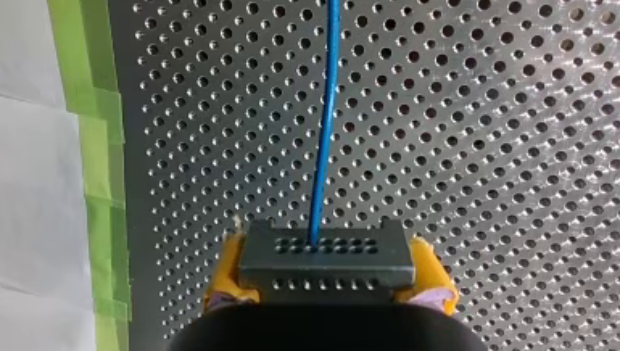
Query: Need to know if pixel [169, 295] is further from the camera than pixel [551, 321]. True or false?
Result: True
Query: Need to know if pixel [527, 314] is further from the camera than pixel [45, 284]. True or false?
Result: False
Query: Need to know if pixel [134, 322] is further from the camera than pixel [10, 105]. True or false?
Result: True
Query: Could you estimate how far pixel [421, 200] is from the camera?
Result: Close to 40.1 centimeters.
